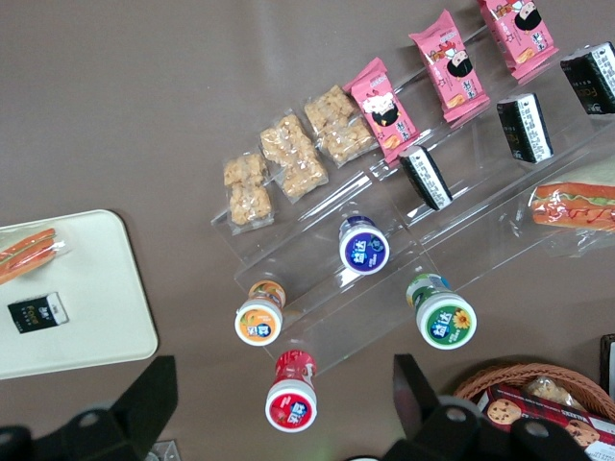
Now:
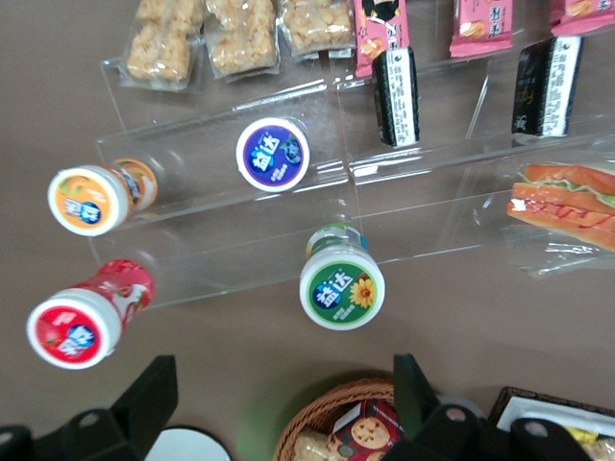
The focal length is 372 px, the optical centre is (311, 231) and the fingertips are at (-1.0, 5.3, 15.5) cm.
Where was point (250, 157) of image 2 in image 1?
[351, 258]
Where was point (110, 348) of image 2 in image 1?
[315, 410]
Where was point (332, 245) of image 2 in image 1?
[428, 297]
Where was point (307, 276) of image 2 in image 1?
[422, 322]
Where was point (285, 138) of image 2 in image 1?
[369, 238]
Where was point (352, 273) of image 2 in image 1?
[450, 311]
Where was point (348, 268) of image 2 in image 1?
[446, 308]
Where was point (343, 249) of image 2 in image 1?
[437, 297]
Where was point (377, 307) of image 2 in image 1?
[474, 325]
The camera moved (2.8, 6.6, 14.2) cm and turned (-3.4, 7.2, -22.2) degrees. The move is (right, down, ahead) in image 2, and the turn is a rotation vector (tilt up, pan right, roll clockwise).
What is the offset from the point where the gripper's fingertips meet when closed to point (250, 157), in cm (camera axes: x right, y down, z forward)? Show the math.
In image 1: (351, 258)
Lens distortion: small
Corrected for the turn = (351, 258) rotated by (3.4, -7.2, 22.2) degrees = (296, 240)
Shift in y = 240 - 157 = 83 px
Pixels from centre = 240 - 231 = 9 px
Depth = (focal length * move down - pixels from centre * move ahead) / shift = (372 * 6.6 - 9 * 14.2) / 83 = (2455.2 - 127.8) / 83 = 2327.4 / 83 = 28.0 cm
Right of the camera = (x - centre x) * depth / focal length = (250 - 311) * 28.0 / 372 = -4.6 cm
Down from the camera = (y - centre y) * depth / focal length = (157 - 231) * 28.0 / 372 = -5.6 cm
Offset = (right, down, depth) - fingertips = (-4.6, -5.6, 28.0) - (-1.0, 5.3, 15.5) = (-3.6, -10.9, 12.5) cm
Would closing now pinch that exact spot? no
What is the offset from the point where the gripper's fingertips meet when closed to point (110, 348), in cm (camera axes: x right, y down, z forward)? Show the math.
In image 1: (315, 410)
Lens distortion: small
Corrected for the turn = (315, 410) rotated by (3.4, -7.2, 22.2) degrees = (206, 366)
Shift in x = 206 - 110 = 96 px
Pixels from centre = 206 - 311 = -105 px
Depth = (focal length * move right - pixels from centre * move ahead) / shift = (372 * 2.8 - (-105) * 14.2) / 96 = (1041.6 - (-1491)) / 96 = 2532.6 / 96 = 26.4 cm
Right of the camera ≈ -14.5 cm
Down from the camera ≈ 8.4 cm
Offset = (right, down, depth) - fingertips = (-14.5, 8.4, 26.4) - (-1.0, 5.3, 15.5) = (-13.5, 3.1, 10.9) cm
Would closing now pinch that exact spot? no
